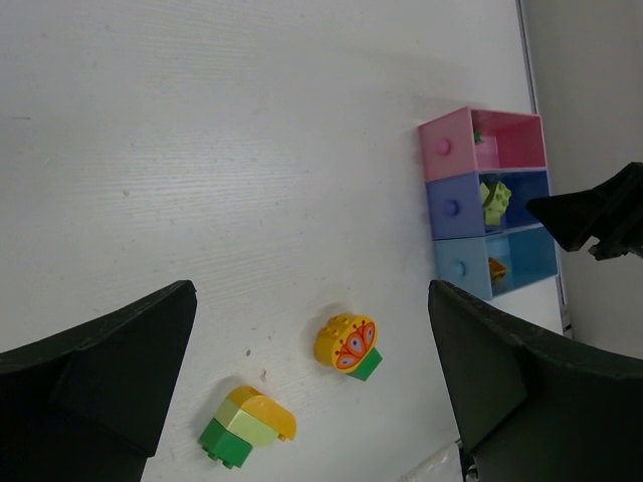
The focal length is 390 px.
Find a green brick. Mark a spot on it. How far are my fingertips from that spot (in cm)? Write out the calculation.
Where the fingertips would meet: pixel (308, 289), depth ~ 14.9 cm
Green brick: pixel (224, 447), depth ~ 31.5 cm
Ahead = object depth - fingertip depth = 31.5 - 14.9 = 16.6 cm
Right of the fingertips ~ -7.5 cm
Down from the fingertips ~ 14.6 cm
Total distance = sqrt(ahead**2 + right**2 + down**2) = sqrt(16.6**2 + (-7.5)**2 + 14.6**2) = 23.3 cm
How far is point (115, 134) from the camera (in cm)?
31.0
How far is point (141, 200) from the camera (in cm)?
31.8
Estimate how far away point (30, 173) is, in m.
0.278
